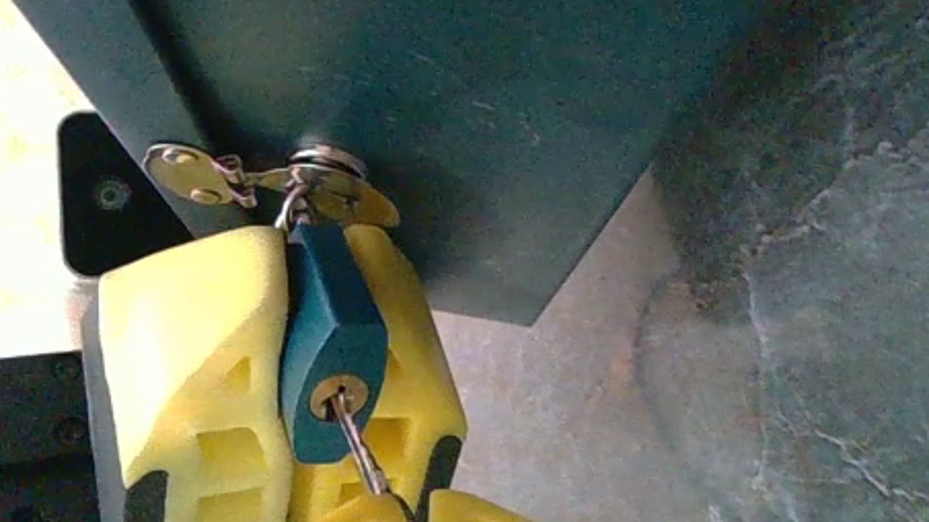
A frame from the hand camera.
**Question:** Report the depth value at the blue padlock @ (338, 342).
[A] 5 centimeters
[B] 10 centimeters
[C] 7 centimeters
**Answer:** B

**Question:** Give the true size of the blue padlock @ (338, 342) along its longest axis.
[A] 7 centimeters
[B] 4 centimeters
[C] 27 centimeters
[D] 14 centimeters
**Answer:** B

